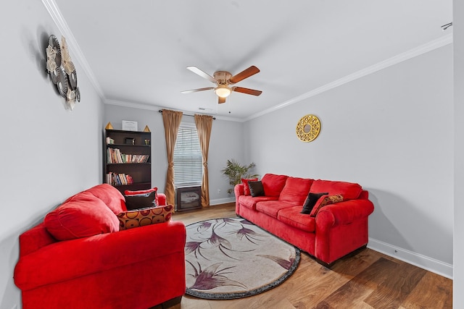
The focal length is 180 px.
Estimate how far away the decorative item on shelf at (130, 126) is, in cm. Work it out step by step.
Edge pixels: (121, 125), (137, 126)
Physical size ≈ 35.6 cm
Apparent size = √((137 - 121)² + (126 - 125)²) = 16 px
Depth = focal length · physical size / apparent size = 180 · 35.6 / 16 = 400.5 cm
